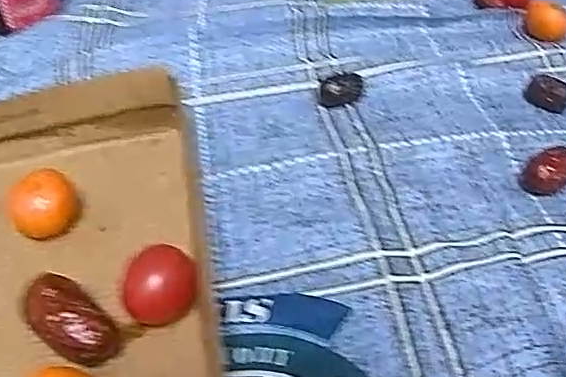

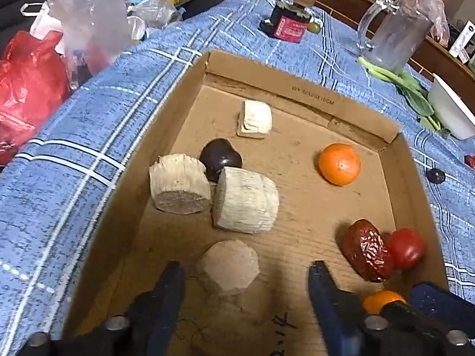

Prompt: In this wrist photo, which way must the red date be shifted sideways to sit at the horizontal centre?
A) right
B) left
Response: B

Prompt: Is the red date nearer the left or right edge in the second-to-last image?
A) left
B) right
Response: A

